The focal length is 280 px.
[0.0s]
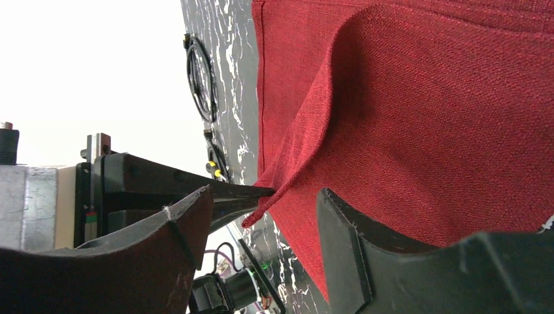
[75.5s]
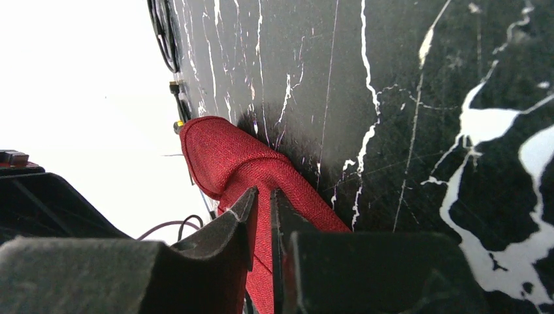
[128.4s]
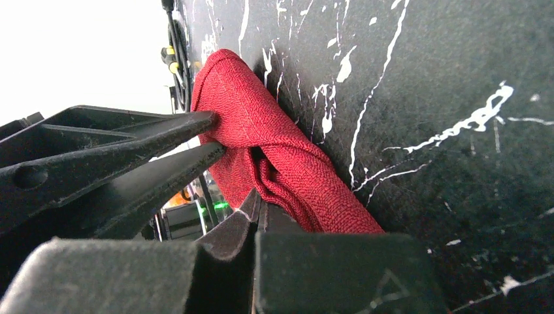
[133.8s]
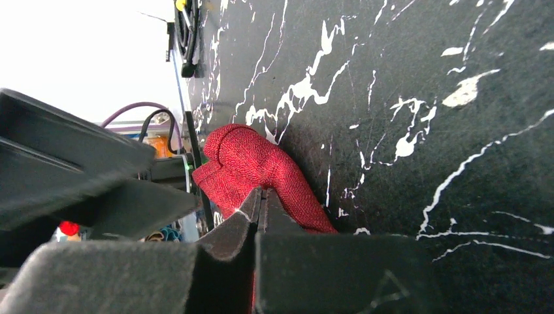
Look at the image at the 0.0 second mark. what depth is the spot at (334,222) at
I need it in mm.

102 mm

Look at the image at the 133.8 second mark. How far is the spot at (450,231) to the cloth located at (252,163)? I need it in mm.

93 mm

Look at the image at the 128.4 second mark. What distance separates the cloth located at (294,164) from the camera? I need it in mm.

108 mm

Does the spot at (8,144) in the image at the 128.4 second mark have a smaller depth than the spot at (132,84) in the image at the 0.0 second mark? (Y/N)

Y

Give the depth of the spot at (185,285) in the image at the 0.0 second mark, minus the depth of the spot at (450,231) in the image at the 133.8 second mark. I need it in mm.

28 mm

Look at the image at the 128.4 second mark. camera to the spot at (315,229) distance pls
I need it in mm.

104 mm

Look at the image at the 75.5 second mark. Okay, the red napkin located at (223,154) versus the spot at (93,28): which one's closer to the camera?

the red napkin located at (223,154)

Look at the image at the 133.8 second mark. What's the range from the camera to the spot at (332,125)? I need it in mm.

117 mm

